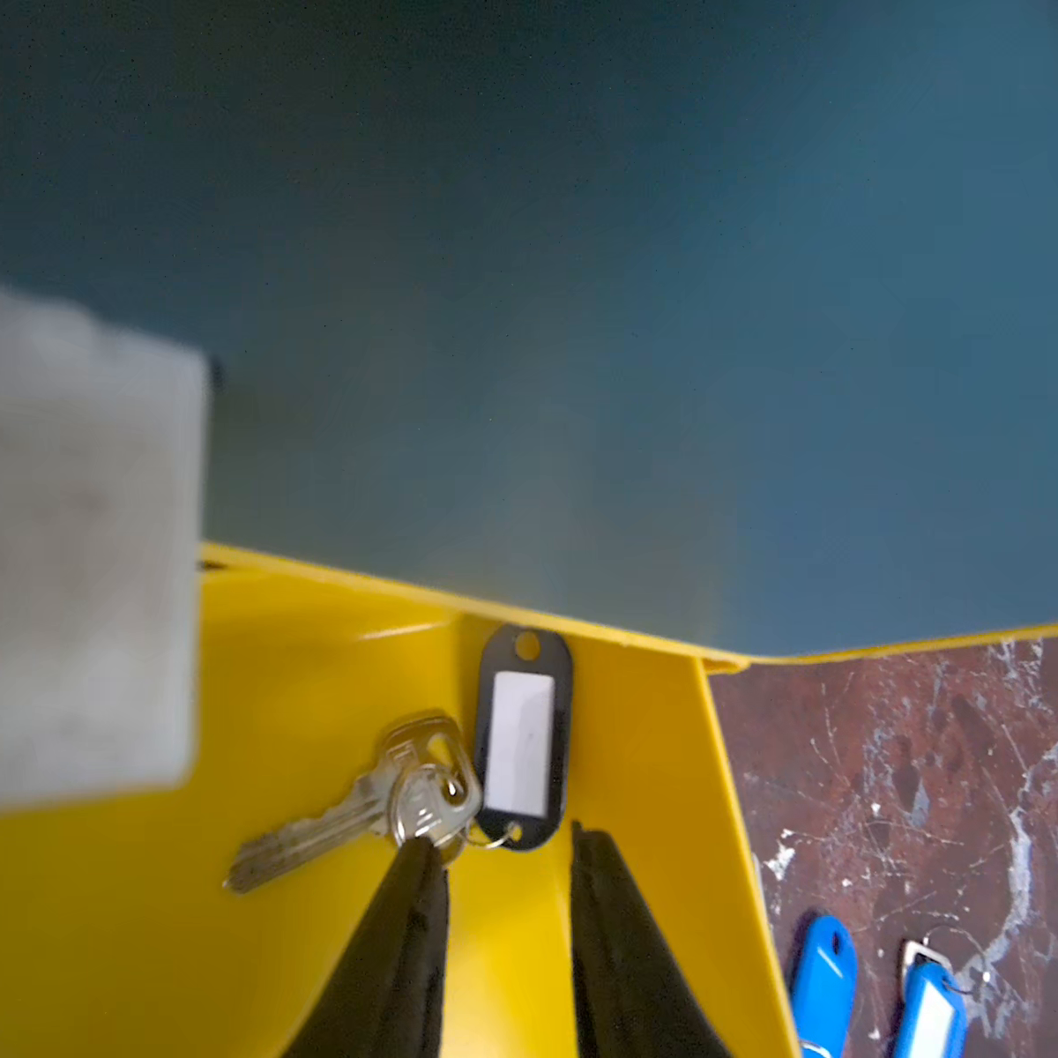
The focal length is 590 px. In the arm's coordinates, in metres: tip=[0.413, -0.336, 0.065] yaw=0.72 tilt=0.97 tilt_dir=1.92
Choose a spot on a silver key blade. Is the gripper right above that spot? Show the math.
Silver key blade: at (296, 843)
Going straight down, the gripper lands at: (411, 844)
Error right in the picture ~ -0.026 m
Error up in the picture ~ 0.001 m
Picture right, in the arm's axes = (cos(yaw), sin(yaw)) = (cos(0.72), sin(0.72)) = (0.752, 0.659)
Picture up, in the arm's axes = (-sin(yaw), cos(yaw)) = (-0.659, 0.752)
Move = error right * picture right + error up * picture up = -0.026 * (0.752, 0.659) + 0.001 * (-0.659, 0.752) = (-0.020, -0.016) m
New position = tip + move = (0.413, -0.336) + (-0.020, -0.016) = (0.393, -0.352) m
Distance to move = sqrt((-0.020)**2 + (-0.016)**2) = 0.026 m
Lined up (within 0.02 m)? 0.026 >= 0.02, so no
